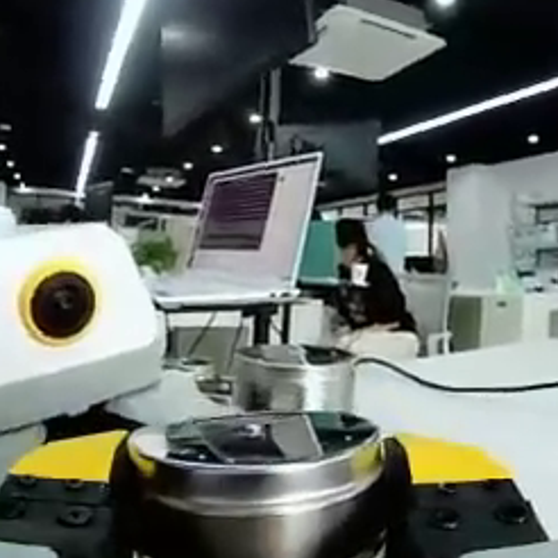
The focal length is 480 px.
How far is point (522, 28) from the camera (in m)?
3.289
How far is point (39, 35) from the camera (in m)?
3.664
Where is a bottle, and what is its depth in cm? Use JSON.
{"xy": [255, 497], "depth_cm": 8.0}
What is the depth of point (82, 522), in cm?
6.5
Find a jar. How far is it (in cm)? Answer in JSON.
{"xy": [296, 379], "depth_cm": 18.6}
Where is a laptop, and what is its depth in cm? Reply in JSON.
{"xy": [243, 214], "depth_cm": 95.6}
